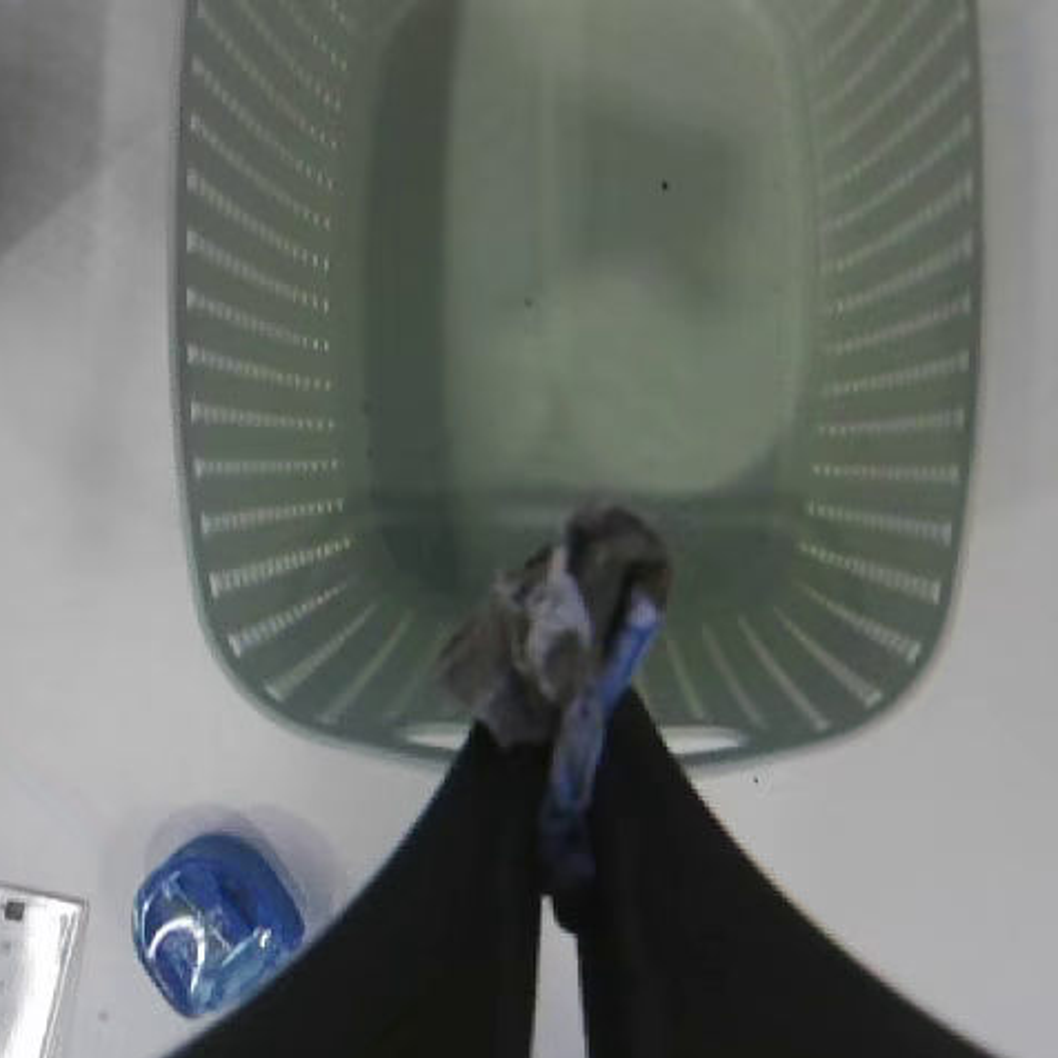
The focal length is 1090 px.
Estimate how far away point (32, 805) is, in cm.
30.2
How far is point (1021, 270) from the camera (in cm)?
30.0
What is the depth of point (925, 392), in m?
0.235
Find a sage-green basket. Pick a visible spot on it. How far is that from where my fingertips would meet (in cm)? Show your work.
Where the fingertips would meet: pixel (553, 719), depth ≈ 12.1 cm
Sage-green basket: pixel (272, 445), depth ≈ 25.7 cm
Ahead = object depth - fingertip depth = 25.7 - 12.1 = 13.6 cm
Right of the fingertips ≈ -6.8 cm
Down from the fingertips ≈ -3.6 cm
Straight-line distance = sqrt(ahead^2 + right^2 + down^2) = sqrt(13.6^2 + (-6.8)^2 + (-3.6)^2) = 15.6 cm
